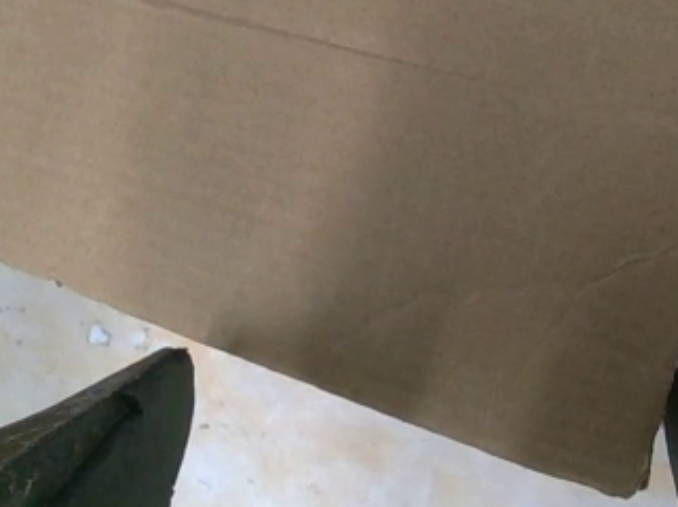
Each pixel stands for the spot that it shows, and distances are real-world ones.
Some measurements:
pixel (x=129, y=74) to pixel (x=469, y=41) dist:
0.067 meters
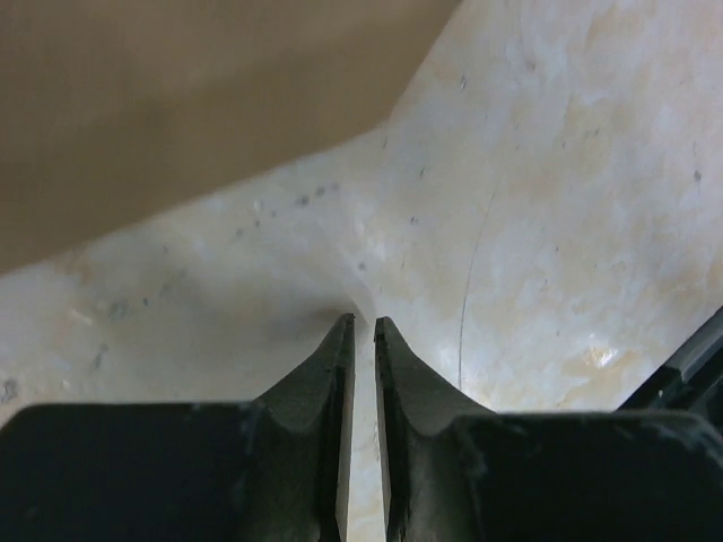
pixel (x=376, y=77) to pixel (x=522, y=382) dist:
0.143 meters
